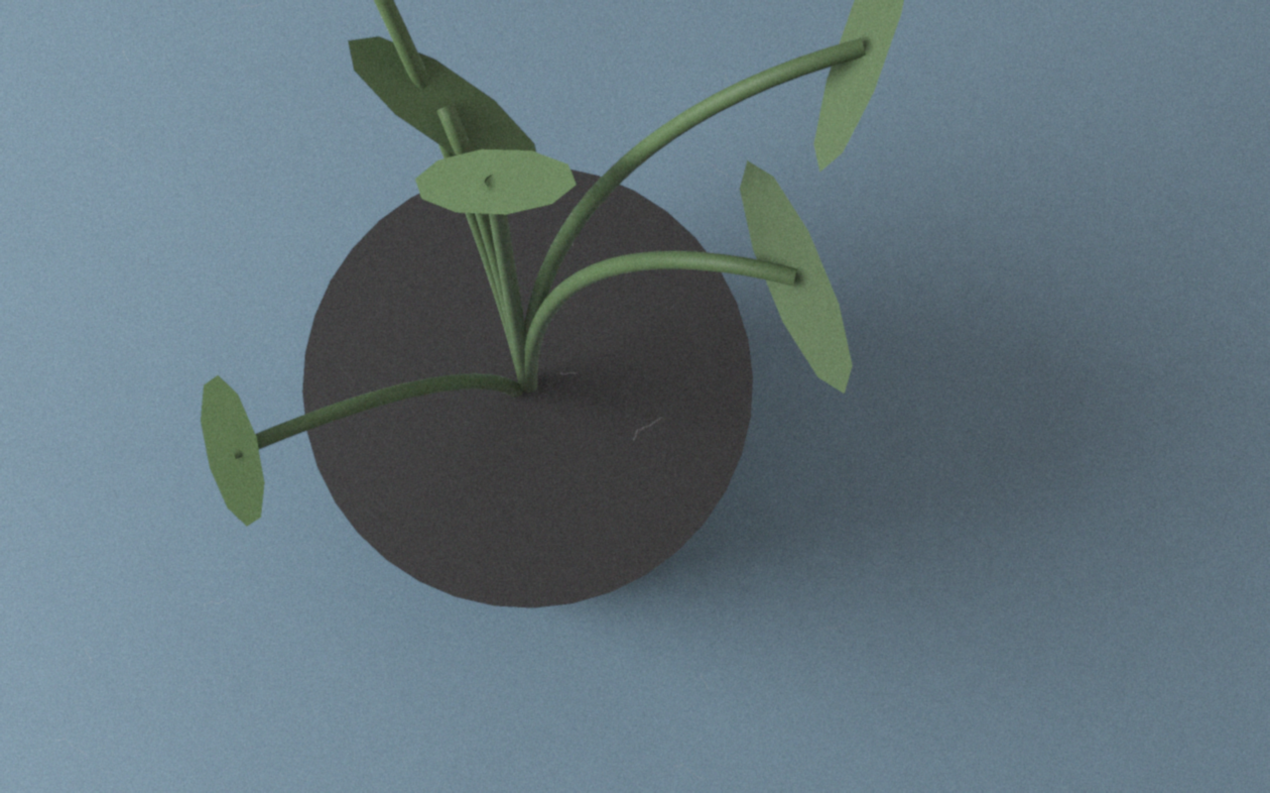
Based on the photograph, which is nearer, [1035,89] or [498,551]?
[498,551]

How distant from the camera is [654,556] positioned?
122.9 cm

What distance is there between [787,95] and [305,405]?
0.20m

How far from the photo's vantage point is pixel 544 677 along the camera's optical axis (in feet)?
4.36

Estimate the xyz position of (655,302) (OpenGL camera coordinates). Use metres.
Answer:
(0.005, 0.024, -1.240)

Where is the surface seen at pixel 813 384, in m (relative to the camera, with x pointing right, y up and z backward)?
(0.050, 0.003, -1.342)

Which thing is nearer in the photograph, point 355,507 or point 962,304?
point 355,507

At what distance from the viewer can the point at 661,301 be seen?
124.0 centimetres

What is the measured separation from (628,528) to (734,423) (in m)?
0.04

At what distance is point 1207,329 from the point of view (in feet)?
4.41

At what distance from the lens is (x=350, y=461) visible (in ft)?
4.05

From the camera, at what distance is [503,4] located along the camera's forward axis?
136.2cm

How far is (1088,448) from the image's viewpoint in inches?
52.69

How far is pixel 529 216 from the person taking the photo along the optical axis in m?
1.24

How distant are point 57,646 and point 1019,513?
0.887 ft

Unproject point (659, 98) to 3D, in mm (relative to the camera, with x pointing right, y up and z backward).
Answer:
(7, 84, -1357)

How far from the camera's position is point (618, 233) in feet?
4.08

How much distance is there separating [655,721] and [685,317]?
0.14 m

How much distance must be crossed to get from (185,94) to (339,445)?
0.546 feet

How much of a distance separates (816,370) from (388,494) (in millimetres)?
238

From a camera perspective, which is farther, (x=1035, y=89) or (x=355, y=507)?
(x=1035, y=89)
